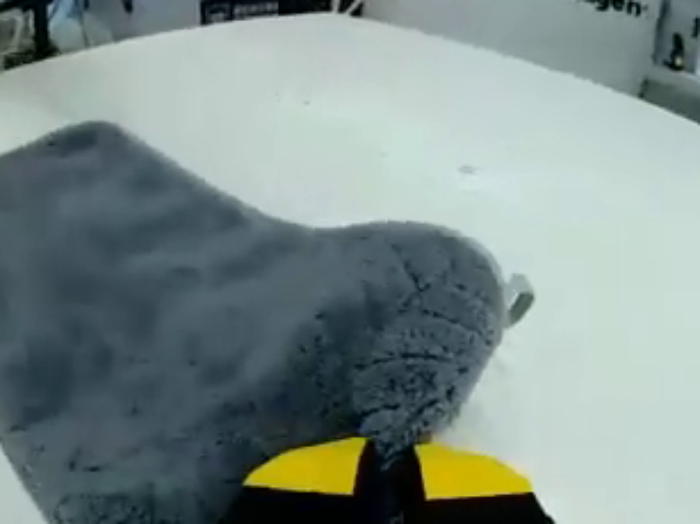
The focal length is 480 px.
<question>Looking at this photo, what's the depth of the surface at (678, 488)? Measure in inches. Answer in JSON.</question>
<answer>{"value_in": 6.3}</answer>
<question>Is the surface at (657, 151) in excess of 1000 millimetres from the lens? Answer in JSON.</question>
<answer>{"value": false}</answer>
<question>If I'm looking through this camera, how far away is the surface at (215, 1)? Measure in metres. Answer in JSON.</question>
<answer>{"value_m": 2.007}</answer>
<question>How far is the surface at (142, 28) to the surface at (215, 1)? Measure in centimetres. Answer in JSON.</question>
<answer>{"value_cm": 56.1}</answer>
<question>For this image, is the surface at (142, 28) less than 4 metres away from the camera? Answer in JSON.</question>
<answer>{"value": true}</answer>
